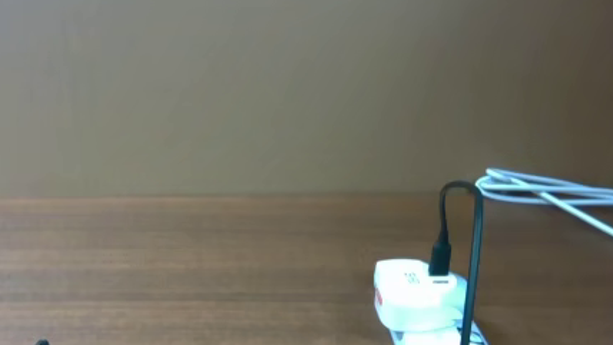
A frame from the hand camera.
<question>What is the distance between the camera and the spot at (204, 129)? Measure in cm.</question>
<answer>61.2 cm</answer>
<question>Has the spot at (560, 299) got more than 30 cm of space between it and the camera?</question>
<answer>yes</answer>
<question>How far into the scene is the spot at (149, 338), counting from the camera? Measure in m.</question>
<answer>0.366 m</answer>
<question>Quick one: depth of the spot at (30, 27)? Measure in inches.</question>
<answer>21.4 in</answer>
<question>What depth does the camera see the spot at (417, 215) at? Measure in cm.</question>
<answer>60.6 cm</answer>
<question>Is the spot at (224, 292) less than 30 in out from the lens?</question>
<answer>yes</answer>
